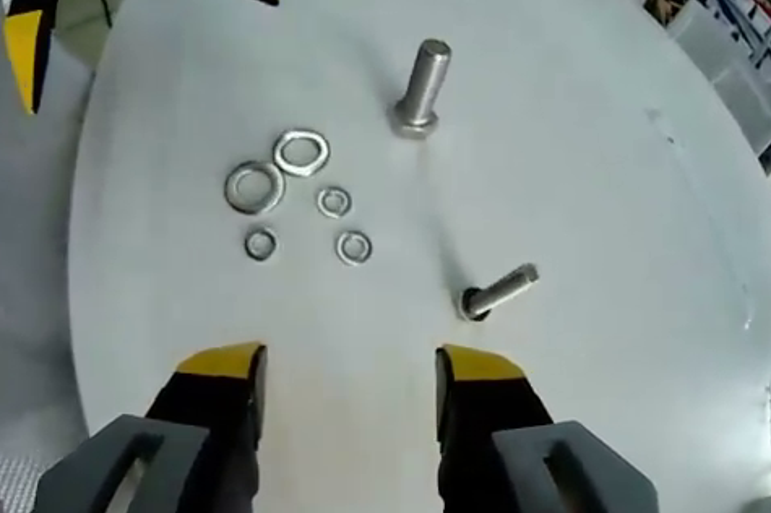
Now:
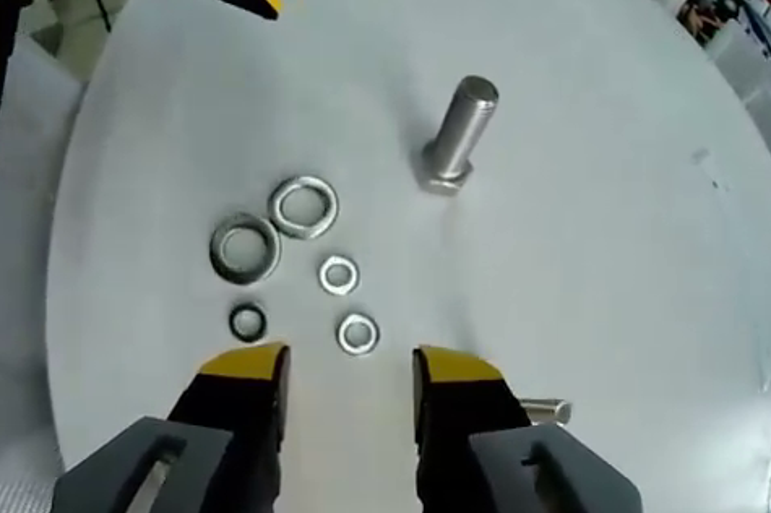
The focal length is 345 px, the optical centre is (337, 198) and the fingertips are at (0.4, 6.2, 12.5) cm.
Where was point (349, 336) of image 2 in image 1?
[346, 249]
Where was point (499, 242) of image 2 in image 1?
[465, 175]
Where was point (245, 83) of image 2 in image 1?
[243, 61]
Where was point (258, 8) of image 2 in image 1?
out of view
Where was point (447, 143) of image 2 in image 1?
[414, 96]
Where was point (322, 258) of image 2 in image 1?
[318, 191]
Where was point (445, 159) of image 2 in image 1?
[414, 109]
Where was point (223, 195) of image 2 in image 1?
[229, 148]
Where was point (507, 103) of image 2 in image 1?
[465, 67]
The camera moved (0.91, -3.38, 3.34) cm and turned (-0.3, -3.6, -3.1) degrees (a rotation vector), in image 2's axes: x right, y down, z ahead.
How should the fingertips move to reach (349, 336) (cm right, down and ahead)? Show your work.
Same point in image 1: (346, 249)
Lens distortion: too large to triangulate
Depth ≈ 14.1 cm
Right of the camera ≈ 0.5 cm
Down from the camera ≈ 6.0 cm
From the fingertips = (right, down, depth) − fingertips = (0.5, 6.0, 14.1) − (0.4, 6.2, 12.5) = (0.1, -0.2, 1.6) cm
Would the fingertips close on that exact spot? no
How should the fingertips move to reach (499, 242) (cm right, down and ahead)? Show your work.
Same point in image 1: (465, 175)
Lens distortion: too large to triangulate
Depth ≈ 16.4 cm
Right of the camera ≈ 8.4 cm
Down from the camera ≈ 2.3 cm
From the fingertips = (right, down, depth) − fingertips = (8.4, 2.3, 16.4) − (0.4, 6.2, 12.5) = (8.0, -3.9, 3.9) cm
Would the fingertips close on that exact spot? no
